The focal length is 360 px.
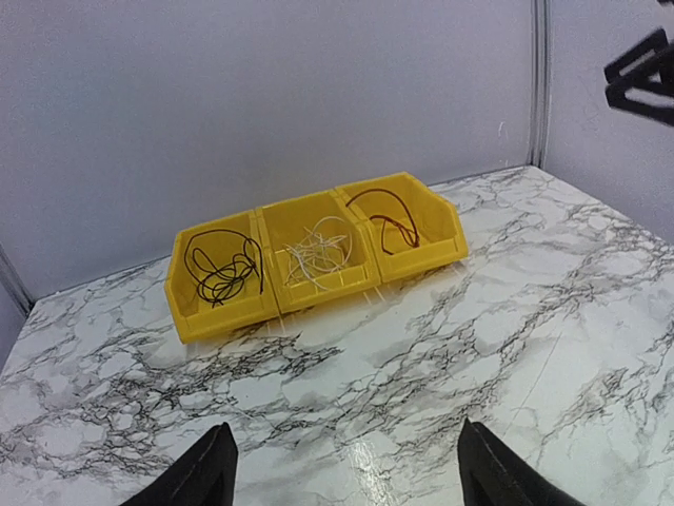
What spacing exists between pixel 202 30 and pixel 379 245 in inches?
16.79

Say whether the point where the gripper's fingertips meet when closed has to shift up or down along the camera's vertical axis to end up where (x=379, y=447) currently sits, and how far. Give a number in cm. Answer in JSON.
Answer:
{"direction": "down", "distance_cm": 10.4}

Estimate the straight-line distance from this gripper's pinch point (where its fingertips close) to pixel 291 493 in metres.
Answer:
0.205

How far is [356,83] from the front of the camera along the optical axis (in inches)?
22.12

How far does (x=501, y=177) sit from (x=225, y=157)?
0.536 m

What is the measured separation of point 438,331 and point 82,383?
44.6cm

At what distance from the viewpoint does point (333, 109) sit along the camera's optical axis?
57.4cm

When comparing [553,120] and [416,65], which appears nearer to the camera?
[416,65]

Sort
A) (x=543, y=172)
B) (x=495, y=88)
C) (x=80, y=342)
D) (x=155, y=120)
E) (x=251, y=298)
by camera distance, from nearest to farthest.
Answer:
1. (x=251, y=298)
2. (x=80, y=342)
3. (x=155, y=120)
4. (x=495, y=88)
5. (x=543, y=172)

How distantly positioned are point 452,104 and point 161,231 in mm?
601

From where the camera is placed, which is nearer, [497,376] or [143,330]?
[497,376]

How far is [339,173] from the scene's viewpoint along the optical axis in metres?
0.641

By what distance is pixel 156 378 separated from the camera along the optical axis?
35.6 cm

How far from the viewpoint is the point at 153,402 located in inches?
12.94

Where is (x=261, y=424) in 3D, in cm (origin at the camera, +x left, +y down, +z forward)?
(7.6, 15.2, 30.2)

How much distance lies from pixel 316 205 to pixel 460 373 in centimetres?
31.3

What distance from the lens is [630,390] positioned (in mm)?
254

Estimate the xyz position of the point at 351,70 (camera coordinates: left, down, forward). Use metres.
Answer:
(-0.013, -0.322, 0.546)

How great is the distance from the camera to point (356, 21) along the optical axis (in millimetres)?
503

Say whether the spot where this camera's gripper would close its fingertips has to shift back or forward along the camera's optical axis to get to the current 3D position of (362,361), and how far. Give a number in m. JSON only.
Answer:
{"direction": "forward", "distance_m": 0.258}

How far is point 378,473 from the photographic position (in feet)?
0.821

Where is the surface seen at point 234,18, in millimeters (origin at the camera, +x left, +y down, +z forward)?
(169, -374, 447)

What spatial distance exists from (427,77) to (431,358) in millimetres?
507

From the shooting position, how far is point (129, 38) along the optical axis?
0.407 metres

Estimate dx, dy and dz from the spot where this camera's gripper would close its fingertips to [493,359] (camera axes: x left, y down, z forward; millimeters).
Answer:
(-149, 47, 232)

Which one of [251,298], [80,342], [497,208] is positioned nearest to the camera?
[251,298]

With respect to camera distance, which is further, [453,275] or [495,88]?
[495,88]
